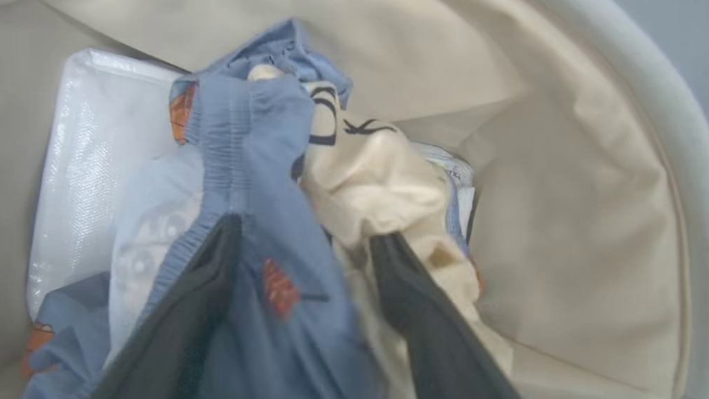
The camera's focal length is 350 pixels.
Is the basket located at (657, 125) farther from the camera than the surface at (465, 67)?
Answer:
No.
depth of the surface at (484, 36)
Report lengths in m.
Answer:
0.160 metres.
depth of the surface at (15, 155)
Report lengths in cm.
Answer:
15.7 centimetres.
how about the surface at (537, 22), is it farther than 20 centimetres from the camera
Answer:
No.
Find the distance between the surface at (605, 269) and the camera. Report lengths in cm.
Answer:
15.2 centimetres.
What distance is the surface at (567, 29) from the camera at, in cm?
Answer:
13.9 centimetres.
